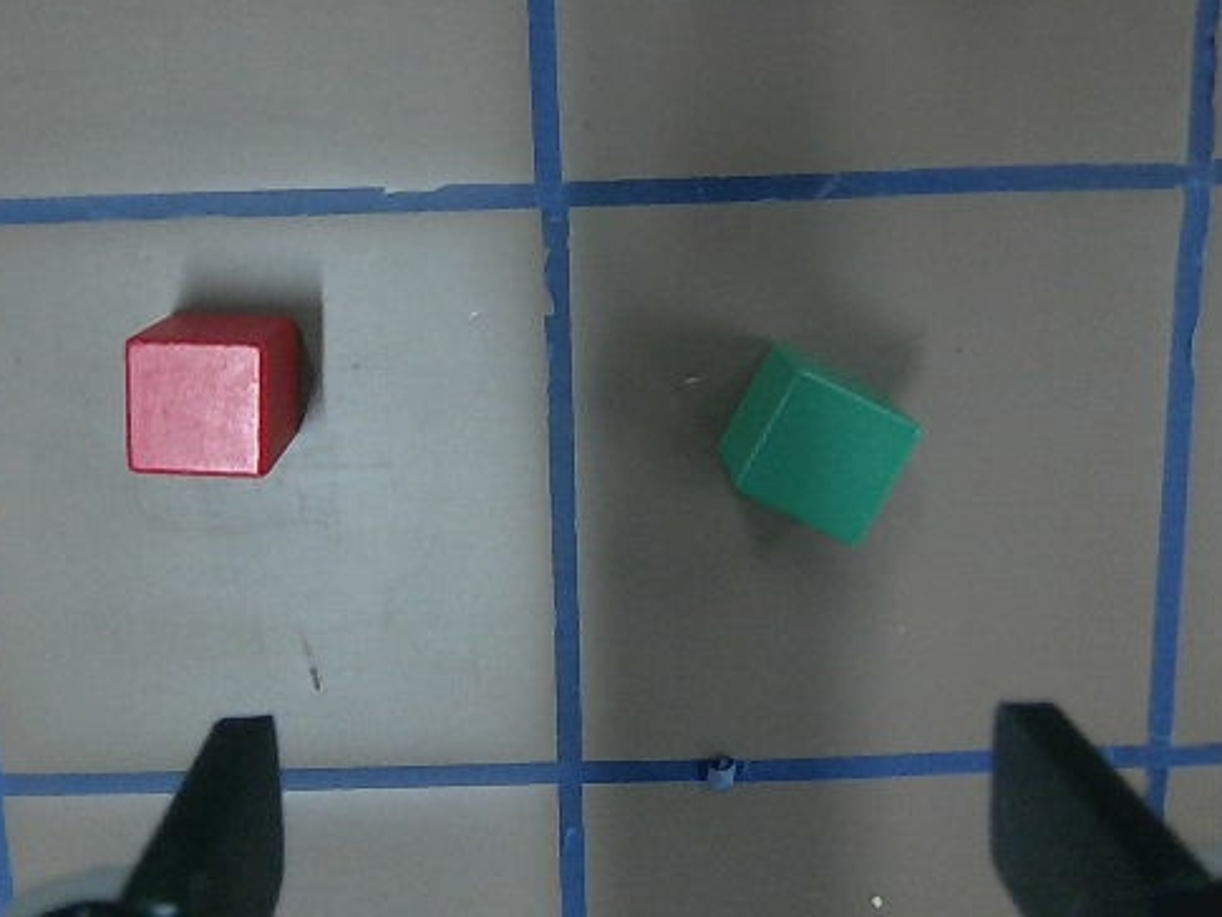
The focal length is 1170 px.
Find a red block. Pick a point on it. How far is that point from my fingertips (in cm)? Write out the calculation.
Where the fingertips would meet: at (626, 736), depth ≈ 16.0 cm
Red block: at (212, 376), depth ≈ 40.1 cm
Ahead = object depth − fingertip depth = 40.1 − 16.0 = 24.1 cm
Right of the fingertips ≈ -12.3 cm
Down from the fingertips ≈ -3.7 cm
Total distance = √(ahead² + right² + down²) = √(24.1² + (-12.3)² + (-3.7)²) = 27.3 cm
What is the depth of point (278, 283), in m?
0.446
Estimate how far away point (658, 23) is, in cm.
42.7
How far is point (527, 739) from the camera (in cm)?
48.0
